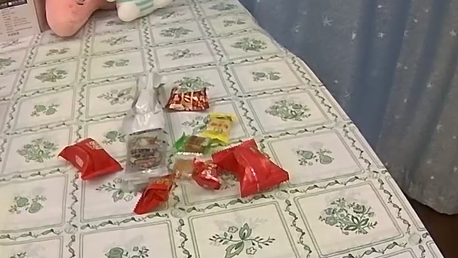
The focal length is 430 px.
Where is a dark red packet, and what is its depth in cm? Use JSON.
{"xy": [156, 193], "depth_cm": 39.5}
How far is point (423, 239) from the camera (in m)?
0.34
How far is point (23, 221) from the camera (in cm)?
40.5
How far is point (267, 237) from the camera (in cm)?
36.8
